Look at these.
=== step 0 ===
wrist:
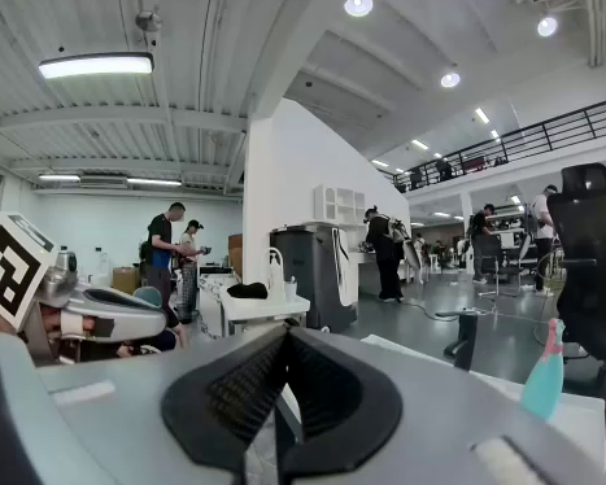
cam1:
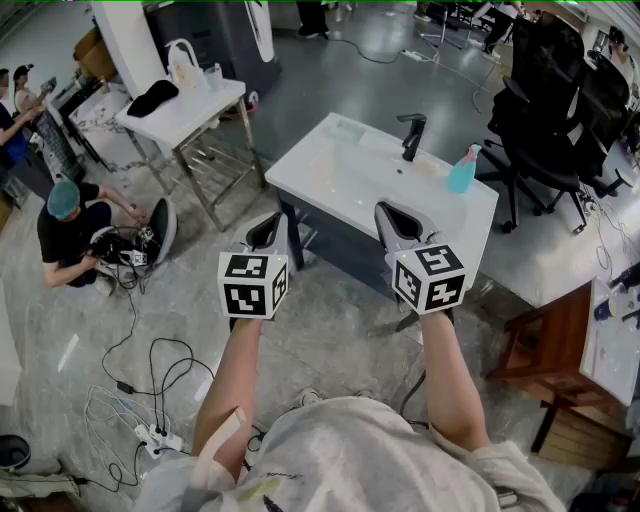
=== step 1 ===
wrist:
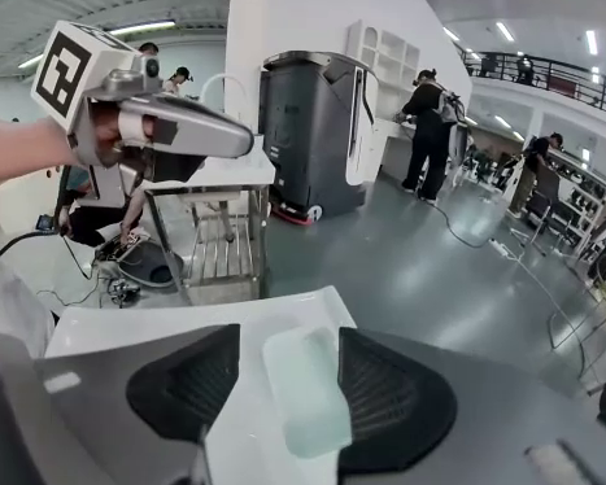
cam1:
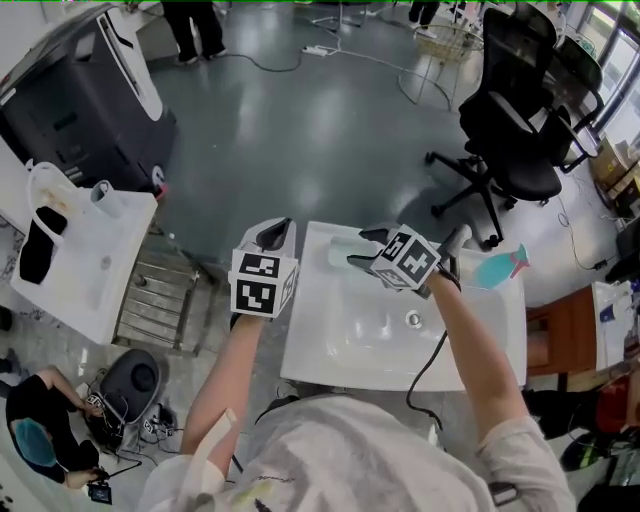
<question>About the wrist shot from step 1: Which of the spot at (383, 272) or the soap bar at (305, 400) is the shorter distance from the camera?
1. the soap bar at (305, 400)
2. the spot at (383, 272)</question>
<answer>1</answer>
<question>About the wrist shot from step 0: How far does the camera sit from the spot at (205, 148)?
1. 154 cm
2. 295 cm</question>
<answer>2</answer>
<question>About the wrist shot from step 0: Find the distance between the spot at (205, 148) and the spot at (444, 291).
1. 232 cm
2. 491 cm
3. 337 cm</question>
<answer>2</answer>
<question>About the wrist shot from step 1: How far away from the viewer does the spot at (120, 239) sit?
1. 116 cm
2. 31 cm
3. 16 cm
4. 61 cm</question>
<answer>1</answer>
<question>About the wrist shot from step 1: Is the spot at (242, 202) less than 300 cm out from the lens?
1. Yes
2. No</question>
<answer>1</answer>
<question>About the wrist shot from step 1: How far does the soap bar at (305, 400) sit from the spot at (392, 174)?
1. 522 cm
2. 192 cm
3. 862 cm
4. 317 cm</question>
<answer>4</answer>
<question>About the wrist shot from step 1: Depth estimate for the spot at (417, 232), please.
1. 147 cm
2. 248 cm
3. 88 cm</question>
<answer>1</answer>
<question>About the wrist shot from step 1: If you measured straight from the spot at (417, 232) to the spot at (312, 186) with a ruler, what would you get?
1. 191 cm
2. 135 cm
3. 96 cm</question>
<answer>3</answer>
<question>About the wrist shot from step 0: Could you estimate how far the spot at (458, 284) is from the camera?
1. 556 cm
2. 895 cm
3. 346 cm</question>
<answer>3</answer>
